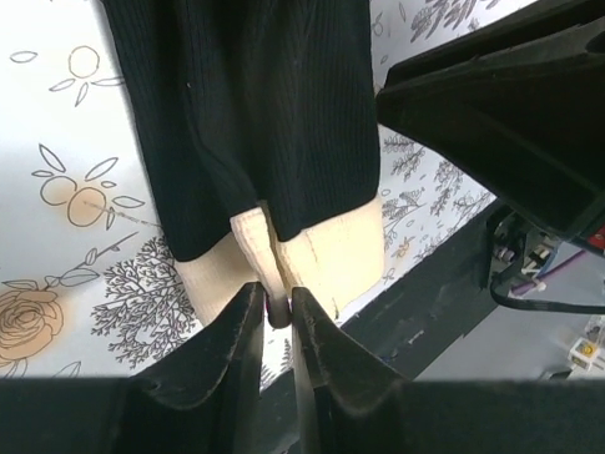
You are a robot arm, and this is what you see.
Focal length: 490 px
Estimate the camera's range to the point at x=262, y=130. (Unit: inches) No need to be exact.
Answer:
Looks like 6 in.
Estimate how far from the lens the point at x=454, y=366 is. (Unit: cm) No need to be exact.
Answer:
About 43 cm from the camera.
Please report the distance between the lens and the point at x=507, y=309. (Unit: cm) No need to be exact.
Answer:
Maybe 45 cm.
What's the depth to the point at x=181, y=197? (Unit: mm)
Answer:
Approximately 155 mm.
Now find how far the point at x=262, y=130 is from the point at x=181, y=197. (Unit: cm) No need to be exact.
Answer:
approx 4 cm
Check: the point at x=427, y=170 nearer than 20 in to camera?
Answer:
Yes
